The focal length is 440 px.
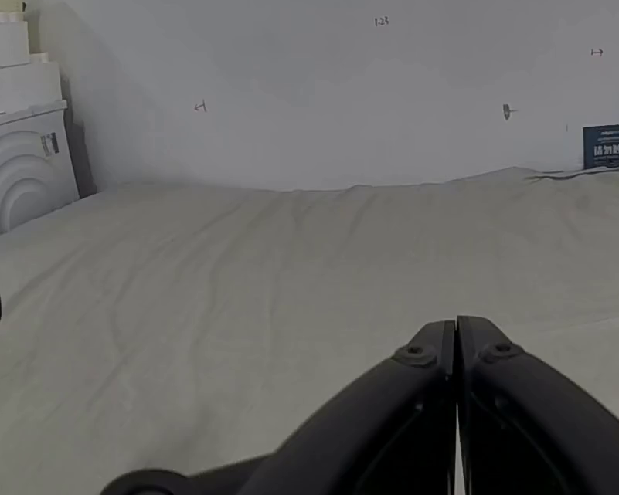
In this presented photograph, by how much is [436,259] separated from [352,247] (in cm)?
17.5

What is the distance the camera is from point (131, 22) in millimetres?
1385

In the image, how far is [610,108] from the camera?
95.2 centimetres

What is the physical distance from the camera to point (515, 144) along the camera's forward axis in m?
1.09

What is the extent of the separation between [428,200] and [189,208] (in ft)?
2.15

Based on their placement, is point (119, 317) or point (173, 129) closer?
point (119, 317)

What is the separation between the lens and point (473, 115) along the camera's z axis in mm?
1103

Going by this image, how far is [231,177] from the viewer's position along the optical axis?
1.46 m

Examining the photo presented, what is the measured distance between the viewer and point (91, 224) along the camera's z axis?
1.18m

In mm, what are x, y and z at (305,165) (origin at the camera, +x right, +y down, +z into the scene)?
(-15, -246, 1343)

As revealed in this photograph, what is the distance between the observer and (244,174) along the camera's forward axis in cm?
143.6

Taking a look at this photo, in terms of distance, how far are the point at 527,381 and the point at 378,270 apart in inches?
26.32

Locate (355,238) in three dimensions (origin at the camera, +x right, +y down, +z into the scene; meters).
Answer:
(0.090, -0.018, 0.879)

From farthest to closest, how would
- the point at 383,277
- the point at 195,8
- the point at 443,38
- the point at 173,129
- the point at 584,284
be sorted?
the point at 173,129
the point at 195,8
the point at 443,38
the point at 383,277
the point at 584,284

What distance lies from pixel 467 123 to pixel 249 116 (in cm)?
67.0

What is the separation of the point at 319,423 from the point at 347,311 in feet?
1.87

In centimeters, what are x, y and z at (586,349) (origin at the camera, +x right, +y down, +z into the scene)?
(30.2, 13.5, 43.4)

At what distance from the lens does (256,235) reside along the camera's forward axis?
0.97 m

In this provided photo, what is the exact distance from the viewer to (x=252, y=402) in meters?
0.51

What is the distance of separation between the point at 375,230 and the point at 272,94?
2.059ft

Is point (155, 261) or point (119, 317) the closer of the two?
point (119, 317)

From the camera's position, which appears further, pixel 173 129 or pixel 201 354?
pixel 173 129

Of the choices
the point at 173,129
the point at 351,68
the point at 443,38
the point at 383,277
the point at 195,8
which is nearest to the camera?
the point at 383,277
